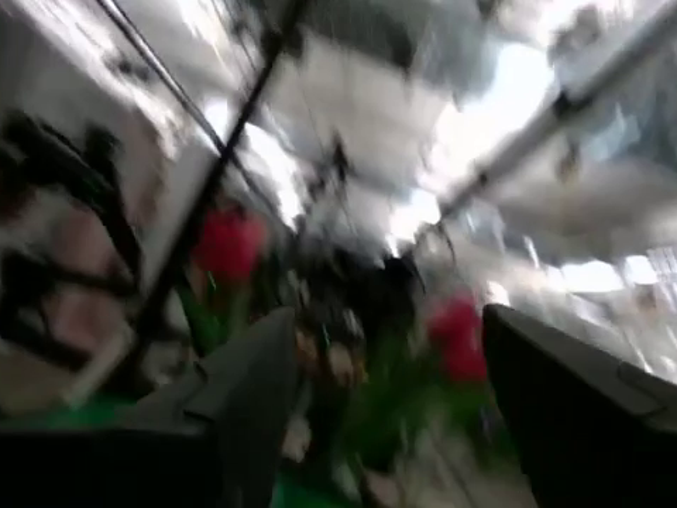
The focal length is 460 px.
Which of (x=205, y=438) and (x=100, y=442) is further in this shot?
(x=205, y=438)

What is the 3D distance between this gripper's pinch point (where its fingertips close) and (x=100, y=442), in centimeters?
7.9

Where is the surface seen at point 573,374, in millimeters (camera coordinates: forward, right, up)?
(72, 37, -19)

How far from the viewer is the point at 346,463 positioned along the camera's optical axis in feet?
2.346

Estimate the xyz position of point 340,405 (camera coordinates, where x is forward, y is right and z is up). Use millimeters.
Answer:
(740, 3, -245)

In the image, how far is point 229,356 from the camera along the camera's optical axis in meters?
0.078

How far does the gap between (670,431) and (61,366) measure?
94.8cm

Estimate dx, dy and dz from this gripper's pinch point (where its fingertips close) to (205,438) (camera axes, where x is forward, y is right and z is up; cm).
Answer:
(-5.2, -2.7, -0.5)

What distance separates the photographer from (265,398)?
8.4cm

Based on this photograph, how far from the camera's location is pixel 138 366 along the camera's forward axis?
30.81 inches

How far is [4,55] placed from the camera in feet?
6.975

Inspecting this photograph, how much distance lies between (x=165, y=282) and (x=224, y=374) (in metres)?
0.794

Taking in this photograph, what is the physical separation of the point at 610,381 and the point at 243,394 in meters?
0.056

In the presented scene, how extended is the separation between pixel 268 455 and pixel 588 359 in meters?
0.063

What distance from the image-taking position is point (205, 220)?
2.736 feet

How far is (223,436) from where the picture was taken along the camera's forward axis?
0.063 metres

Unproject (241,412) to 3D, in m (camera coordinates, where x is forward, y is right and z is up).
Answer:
(0.071, -0.015, -0.025)

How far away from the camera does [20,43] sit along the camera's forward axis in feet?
7.148

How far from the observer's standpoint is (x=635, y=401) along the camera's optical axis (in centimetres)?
6.3
